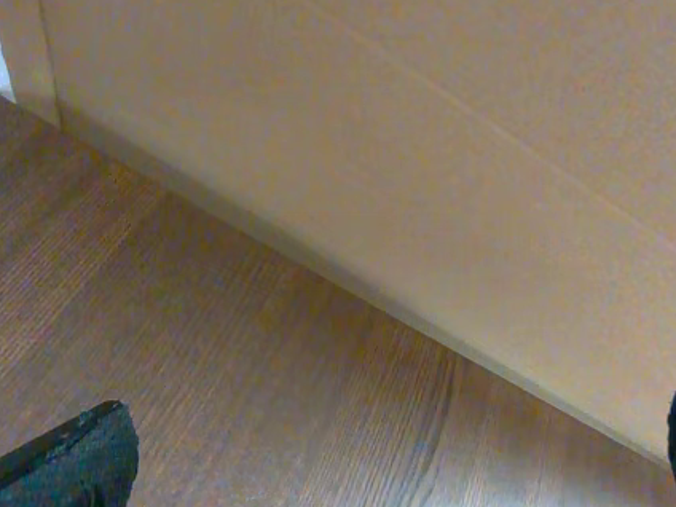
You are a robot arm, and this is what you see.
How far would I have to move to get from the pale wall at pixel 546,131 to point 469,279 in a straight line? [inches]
5.6 inches
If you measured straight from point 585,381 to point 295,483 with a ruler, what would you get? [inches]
9.7 inches
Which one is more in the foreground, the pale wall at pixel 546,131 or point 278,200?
The pale wall at pixel 546,131
